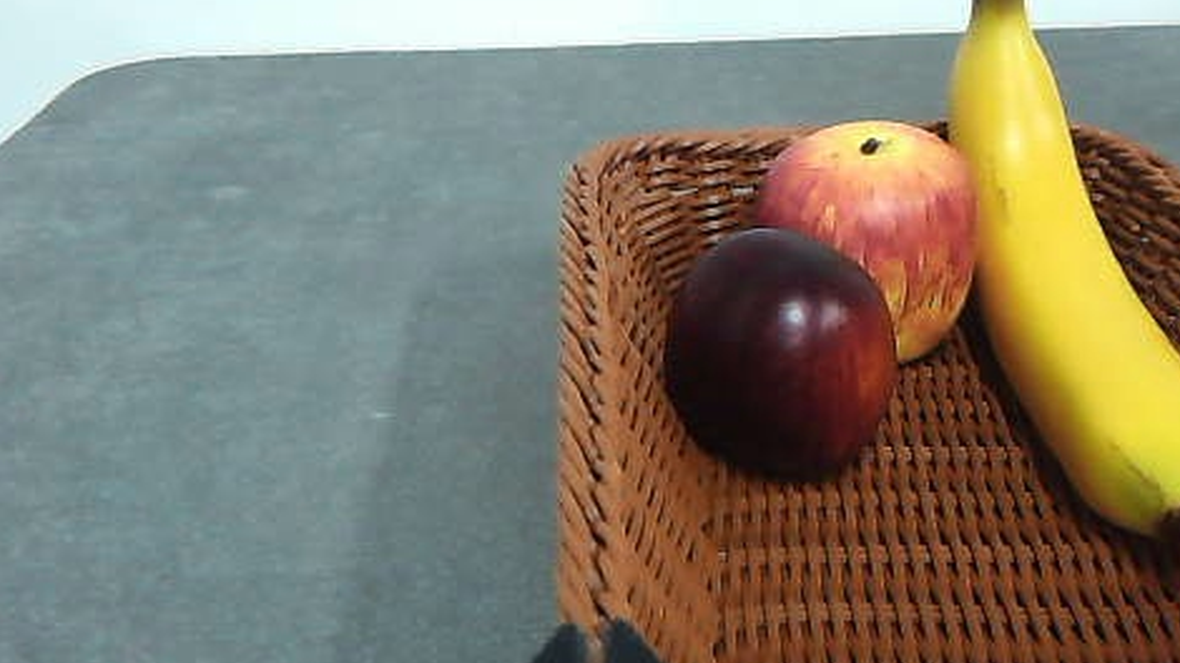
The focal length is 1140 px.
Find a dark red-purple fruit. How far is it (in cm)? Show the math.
Position in the image: (782, 332)
Edge pixels: (676, 303), (885, 407)
Size in the image = sqrt((885 - 676)**2 + (407 - 303)**2) = 233 px
True size ~ 6.3 cm
Distance from the camera = focal length * true size / size in the image = 1140 * 6.3 / 233 = 30.8 cm
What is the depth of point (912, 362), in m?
0.367
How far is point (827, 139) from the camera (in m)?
0.352
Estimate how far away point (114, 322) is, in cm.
42.5
